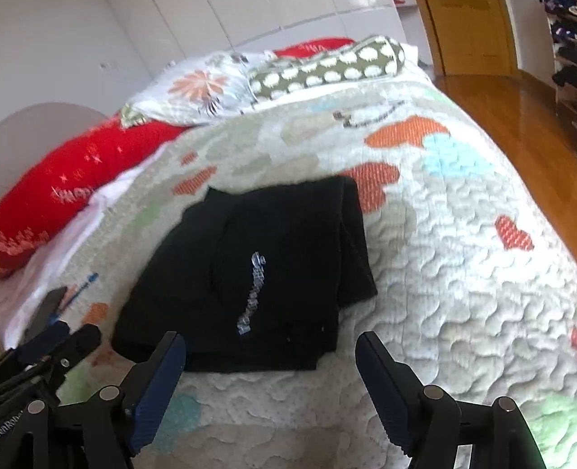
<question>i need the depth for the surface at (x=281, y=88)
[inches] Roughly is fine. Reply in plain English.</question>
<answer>26 inches or so.</answer>
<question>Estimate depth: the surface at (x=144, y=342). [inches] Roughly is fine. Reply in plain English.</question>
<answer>Around 7 inches.</answer>
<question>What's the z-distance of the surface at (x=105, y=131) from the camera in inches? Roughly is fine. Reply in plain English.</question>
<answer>Somewhere near 28 inches.</answer>
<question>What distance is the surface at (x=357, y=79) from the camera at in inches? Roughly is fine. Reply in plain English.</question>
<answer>It's about 23 inches away.</answer>
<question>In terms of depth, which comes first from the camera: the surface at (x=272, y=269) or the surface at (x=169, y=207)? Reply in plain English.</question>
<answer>Should be the surface at (x=272, y=269).</answer>
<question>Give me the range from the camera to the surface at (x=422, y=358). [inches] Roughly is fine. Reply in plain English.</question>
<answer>Around 5 inches.</answer>
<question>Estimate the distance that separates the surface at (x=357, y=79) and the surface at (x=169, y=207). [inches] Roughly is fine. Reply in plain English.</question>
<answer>Roughly 21 inches.</answer>
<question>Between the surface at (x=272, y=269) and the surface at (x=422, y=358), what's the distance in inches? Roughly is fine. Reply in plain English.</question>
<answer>approx 5 inches</answer>
